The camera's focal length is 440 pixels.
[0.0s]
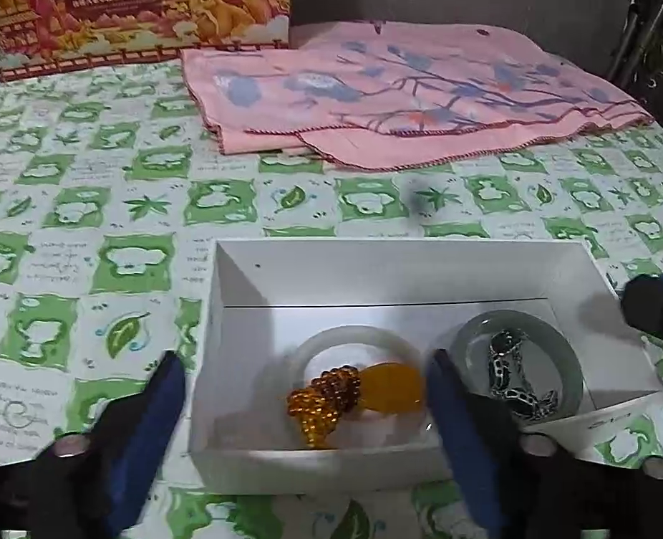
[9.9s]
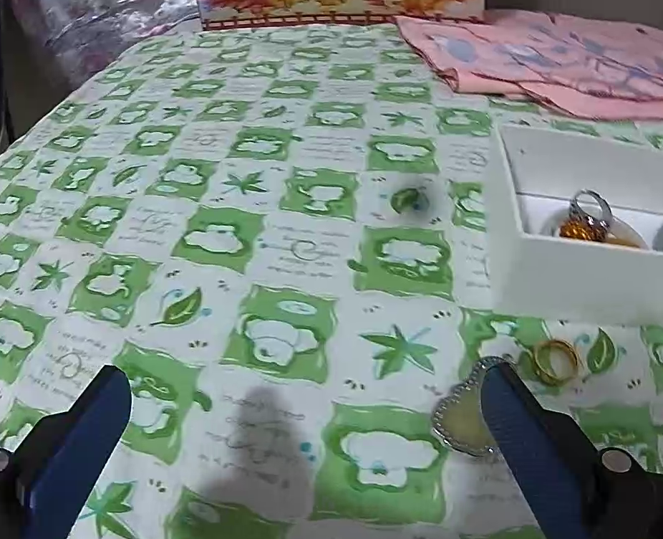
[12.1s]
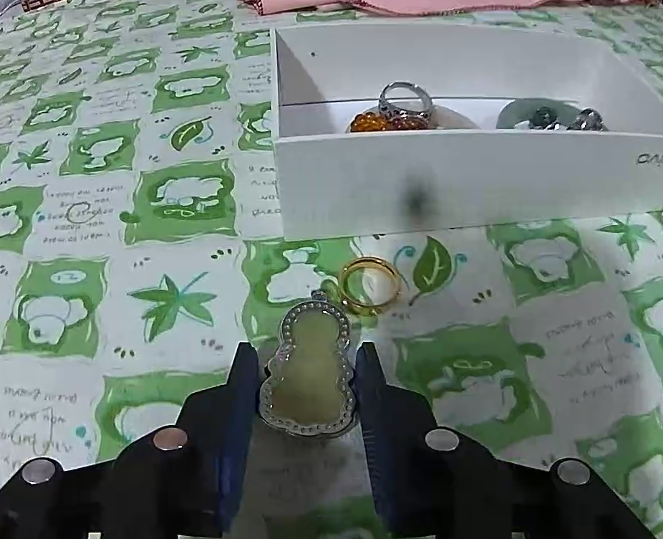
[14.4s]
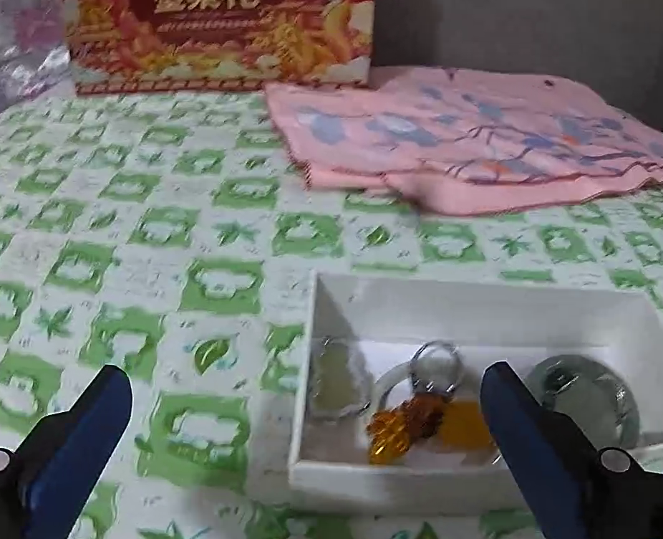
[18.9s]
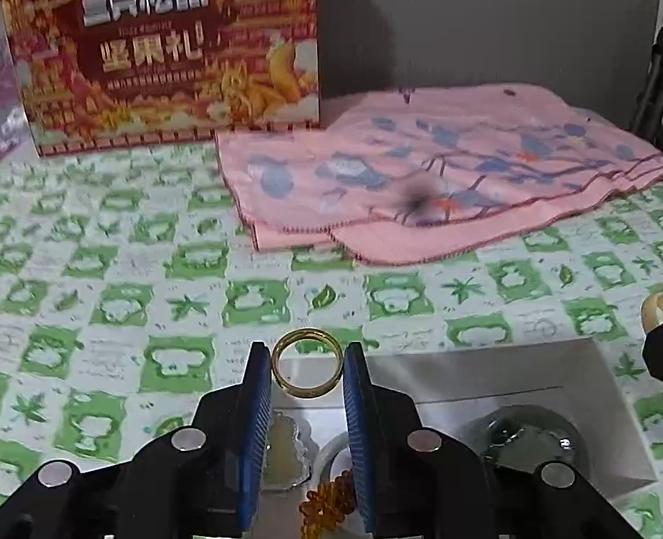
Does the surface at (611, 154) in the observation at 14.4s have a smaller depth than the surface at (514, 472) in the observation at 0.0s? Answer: no
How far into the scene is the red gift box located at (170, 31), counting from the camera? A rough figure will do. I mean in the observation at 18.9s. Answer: 42cm
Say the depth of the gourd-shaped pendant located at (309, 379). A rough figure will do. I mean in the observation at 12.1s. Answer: 12cm
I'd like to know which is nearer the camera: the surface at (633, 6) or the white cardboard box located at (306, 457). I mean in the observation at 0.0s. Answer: the white cardboard box located at (306, 457)
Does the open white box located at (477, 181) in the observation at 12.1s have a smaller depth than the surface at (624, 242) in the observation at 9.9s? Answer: yes
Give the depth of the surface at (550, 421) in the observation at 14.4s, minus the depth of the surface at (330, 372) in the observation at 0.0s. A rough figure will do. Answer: -9cm
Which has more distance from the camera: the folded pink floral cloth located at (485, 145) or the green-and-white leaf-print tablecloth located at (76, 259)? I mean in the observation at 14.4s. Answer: the folded pink floral cloth
